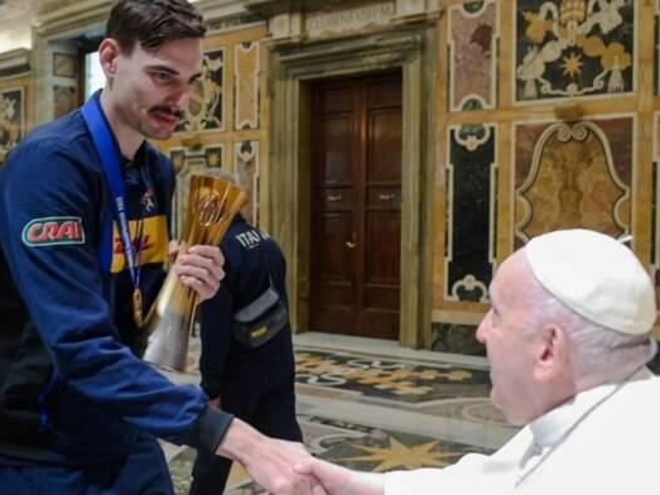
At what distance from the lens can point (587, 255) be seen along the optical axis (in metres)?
1.48

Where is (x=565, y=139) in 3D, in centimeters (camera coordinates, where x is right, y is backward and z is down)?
(208, -748, -95)

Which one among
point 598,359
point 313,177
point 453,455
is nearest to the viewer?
point 598,359

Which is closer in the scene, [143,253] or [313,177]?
[143,253]

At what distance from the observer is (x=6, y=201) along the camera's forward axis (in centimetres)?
165

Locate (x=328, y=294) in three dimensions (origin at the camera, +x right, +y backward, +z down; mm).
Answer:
(-15, -9509, 533)

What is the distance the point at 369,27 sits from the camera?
871 centimetres

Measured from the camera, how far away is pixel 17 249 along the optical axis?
1619 millimetres

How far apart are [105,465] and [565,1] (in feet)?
22.1

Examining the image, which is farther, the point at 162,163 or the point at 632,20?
the point at 632,20

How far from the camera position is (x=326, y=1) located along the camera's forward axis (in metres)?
9.02

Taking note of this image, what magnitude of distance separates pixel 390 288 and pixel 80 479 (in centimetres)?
725

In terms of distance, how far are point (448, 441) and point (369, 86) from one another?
504 cm

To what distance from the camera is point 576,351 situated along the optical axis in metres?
1.45

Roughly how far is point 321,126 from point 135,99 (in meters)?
7.84

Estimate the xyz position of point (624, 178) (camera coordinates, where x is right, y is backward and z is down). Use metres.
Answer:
(2.50, -7.22, -0.58)

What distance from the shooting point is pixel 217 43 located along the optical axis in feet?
33.2

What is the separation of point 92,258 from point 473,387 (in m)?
5.25

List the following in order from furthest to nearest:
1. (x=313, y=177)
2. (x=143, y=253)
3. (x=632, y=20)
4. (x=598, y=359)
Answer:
1. (x=313, y=177)
2. (x=632, y=20)
3. (x=143, y=253)
4. (x=598, y=359)

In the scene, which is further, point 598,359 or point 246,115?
point 246,115

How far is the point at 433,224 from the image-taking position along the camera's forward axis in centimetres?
830

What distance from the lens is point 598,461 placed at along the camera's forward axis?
1.34 metres

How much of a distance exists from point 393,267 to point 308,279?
1.10m
